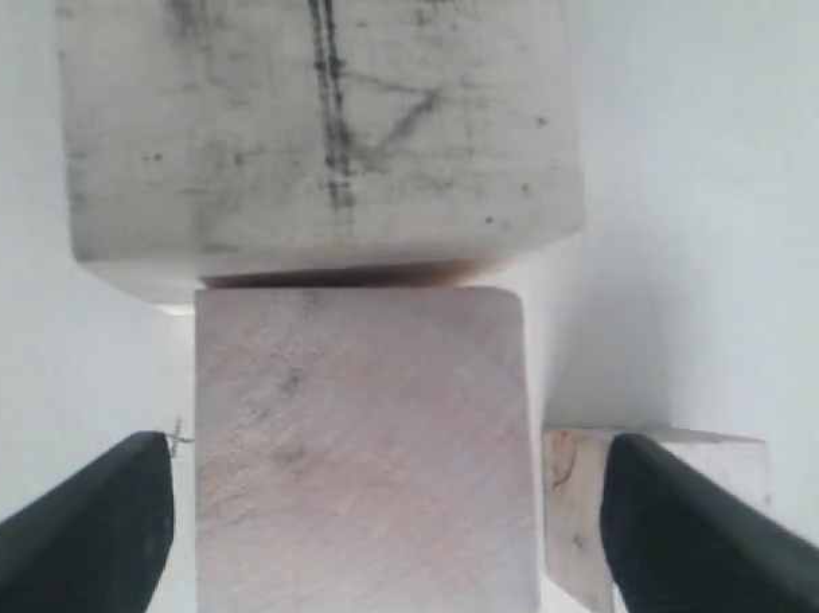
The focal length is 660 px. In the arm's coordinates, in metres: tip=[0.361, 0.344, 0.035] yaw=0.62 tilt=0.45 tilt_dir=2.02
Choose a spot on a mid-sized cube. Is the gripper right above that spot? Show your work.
Mid-sized cube: pixel (361, 463)
Spot straight below the gripper: (383, 473)
Gap right in the image: about -0.005 m
Gap up in the image: about 0.003 m
Image right, in the arm's axes = (cos(yaw), sin(yaw)) = (cos(0.62), sin(0.62)) = (0.814, 0.581)
Image up, in the arm's axes = (-sin(yaw), cos(yaw)) = (-0.581, 0.814)
Move = gap right * image right + gap up * image up = -0.005 * (0.814, 0.581) + 0.003 * (-0.581, 0.814) = (-0.006, 0.000) m
New position = tip + move = (0.361, 0.344) + (-0.006, 0.000) = (0.355, 0.344) m
Length of the move = sqrt((-0.006)^2 + 0.000^2) = 0.006 m
Lined up (within 0.02 m)? 0.006 < 0.02, so yes
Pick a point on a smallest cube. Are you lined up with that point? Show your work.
Smallest cube: pixel (570, 518)
Spot straight below the gripper: (383, 473)
Gap right in the image: about 0.050 m
Gap up in the image: about -0.018 m
Image right, in the arm's axes = (cos(yaw), sin(yaw)) = (cos(0.62), sin(0.62)) = (0.814, 0.581)
Image up, in the arm's axes = (-sin(yaw), cos(yaw)) = (-0.581, 0.814)
Move = gap right * image right + gap up * image up = 0.050 * (0.814, 0.581) + (-0.018) * (-0.581, 0.814) = (0.051, 0.014) m
New position = tip + move = (0.361, 0.344) + (0.051, 0.014) = (0.412, 0.358) m
Length of the move = sqrt(0.051^2 + 0.014^2) = 0.053 m
Lined up (within 0.02 m)? 0.053 >= 0.02, so no
